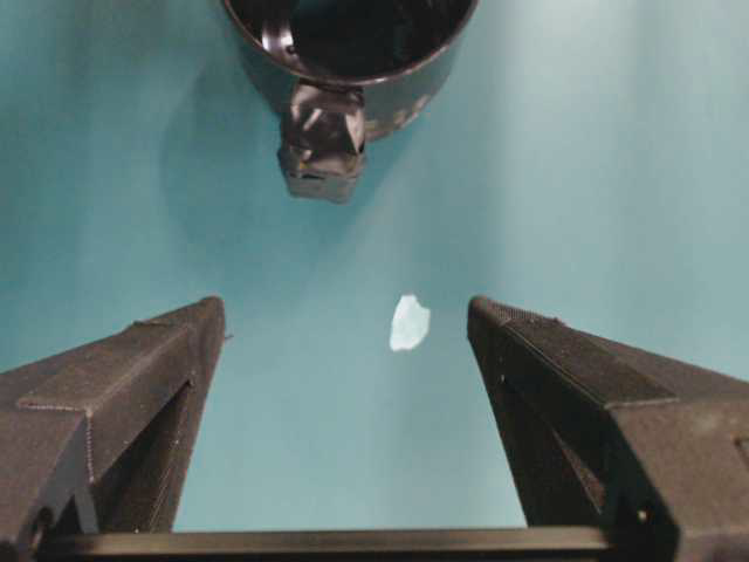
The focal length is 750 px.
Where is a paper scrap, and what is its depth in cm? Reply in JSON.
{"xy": [409, 324], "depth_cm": 24.9}
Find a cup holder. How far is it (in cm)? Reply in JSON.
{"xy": [352, 35], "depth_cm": 25.1}
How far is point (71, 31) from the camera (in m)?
0.26
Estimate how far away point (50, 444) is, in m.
0.09
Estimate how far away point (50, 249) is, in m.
0.25
